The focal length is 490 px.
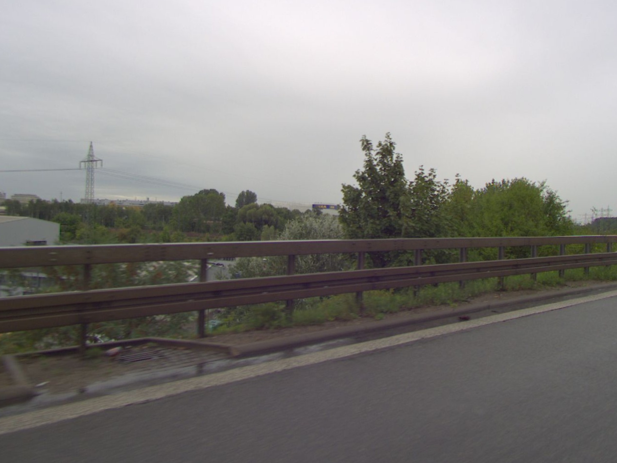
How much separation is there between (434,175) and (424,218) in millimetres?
1364

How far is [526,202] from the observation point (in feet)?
55.4

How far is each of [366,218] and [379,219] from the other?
2.76 feet

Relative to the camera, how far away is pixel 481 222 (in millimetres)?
16611

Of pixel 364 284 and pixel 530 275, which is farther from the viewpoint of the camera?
pixel 530 275

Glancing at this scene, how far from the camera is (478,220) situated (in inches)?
659

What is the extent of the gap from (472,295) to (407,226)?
4.41 meters

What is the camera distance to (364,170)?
50.2 ft

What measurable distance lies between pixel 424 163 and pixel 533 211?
4.95 metres

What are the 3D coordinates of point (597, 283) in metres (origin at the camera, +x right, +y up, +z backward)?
(6.63, -1.14, -11.02)

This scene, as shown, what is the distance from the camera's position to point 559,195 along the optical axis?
1909cm

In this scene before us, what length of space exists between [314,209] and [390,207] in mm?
32017

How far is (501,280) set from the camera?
32.7 feet

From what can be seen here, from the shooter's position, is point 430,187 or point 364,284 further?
point 430,187

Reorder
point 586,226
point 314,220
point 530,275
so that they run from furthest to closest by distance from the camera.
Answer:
point 314,220, point 586,226, point 530,275

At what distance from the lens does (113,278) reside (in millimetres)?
8962

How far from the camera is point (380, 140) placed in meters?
15.4

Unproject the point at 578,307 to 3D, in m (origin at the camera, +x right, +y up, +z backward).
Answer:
(4.64, -1.26, -8.27)

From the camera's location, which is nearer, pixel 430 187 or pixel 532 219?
pixel 430 187

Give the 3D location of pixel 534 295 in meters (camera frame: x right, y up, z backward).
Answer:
(4.35, -1.18, -9.25)

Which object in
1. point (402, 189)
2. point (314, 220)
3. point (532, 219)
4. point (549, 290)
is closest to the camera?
point (549, 290)

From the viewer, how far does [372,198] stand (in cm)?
1508

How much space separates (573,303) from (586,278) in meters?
3.61
